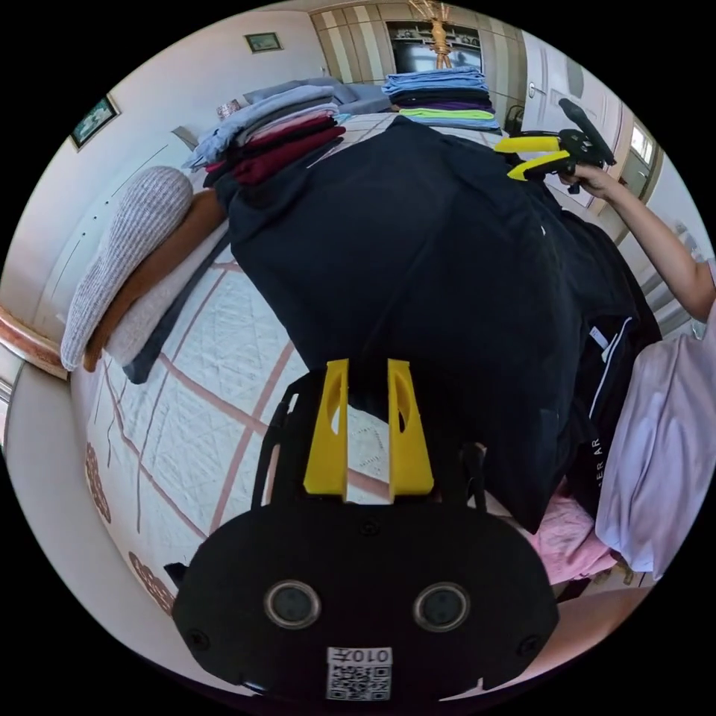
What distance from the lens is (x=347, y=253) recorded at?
29.5cm

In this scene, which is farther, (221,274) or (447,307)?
(221,274)

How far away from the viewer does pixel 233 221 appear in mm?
323

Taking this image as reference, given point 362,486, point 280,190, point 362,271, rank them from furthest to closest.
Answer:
point 280,190, point 362,271, point 362,486

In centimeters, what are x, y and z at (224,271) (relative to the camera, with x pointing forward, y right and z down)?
(36.1, -28.8, -19.9)

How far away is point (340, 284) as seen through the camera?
0.280 metres

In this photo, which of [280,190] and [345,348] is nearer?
[345,348]

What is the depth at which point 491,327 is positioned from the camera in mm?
218

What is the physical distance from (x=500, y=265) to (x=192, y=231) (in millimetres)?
571

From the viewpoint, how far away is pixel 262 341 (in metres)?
0.291

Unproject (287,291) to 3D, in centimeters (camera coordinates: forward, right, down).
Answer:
(29.6, -11.1, -11.3)

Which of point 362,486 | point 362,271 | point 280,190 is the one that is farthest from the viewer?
point 280,190

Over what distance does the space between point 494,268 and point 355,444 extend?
0.299m

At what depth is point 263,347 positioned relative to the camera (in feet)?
0.943

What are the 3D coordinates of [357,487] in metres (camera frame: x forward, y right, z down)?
(0.207, -0.003, 0.133)

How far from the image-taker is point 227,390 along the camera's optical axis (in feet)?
0.913

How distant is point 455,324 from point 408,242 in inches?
5.85

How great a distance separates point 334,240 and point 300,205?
17.2 cm

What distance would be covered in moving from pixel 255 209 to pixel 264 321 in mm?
258

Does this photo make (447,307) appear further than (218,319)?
No

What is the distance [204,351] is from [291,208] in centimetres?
34.6

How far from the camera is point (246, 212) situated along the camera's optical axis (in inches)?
12.32

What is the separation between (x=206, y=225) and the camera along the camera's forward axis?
320 millimetres
